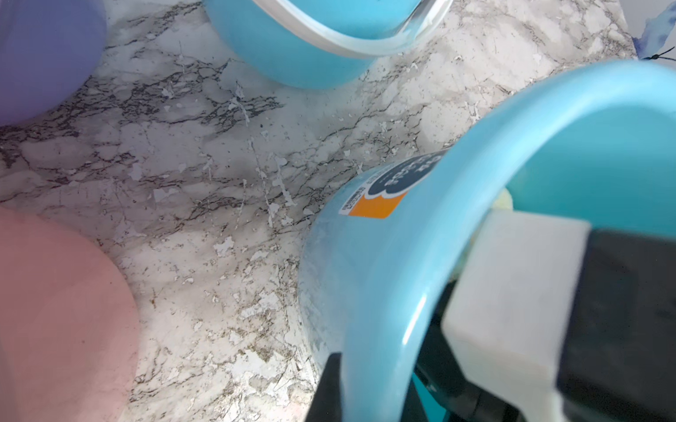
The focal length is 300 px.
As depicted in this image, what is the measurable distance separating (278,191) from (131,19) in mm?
171

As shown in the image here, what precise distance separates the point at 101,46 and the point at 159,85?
41 mm

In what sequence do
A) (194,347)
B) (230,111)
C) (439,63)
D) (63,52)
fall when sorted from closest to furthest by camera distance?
(63,52)
(194,347)
(230,111)
(439,63)

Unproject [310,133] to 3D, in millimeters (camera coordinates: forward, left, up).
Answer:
(272, 24, 67)

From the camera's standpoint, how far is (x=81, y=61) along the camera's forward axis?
0.210 meters

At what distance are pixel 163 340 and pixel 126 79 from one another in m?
0.187

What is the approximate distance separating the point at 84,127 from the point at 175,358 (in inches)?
6.74

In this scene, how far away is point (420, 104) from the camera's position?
0.999 feet

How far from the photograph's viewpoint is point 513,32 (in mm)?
351

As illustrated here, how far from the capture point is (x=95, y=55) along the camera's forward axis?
0.223 meters

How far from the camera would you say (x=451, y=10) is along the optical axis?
0.328 metres

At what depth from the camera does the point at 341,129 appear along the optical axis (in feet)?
0.917

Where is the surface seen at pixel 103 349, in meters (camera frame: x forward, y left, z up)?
(0.217, 0.157, -0.086)

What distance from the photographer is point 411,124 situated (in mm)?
300

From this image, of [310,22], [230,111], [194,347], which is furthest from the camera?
[230,111]

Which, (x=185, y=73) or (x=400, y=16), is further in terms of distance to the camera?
(x=185, y=73)

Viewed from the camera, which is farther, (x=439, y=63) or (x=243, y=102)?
(x=439, y=63)

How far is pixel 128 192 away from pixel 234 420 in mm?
213

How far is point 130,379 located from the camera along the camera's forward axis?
0.222m

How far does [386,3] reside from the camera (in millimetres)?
136

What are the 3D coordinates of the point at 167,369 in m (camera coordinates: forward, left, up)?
(0.229, 0.122, -0.106)

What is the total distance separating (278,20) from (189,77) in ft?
0.476

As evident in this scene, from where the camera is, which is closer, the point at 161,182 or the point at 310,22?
the point at 310,22
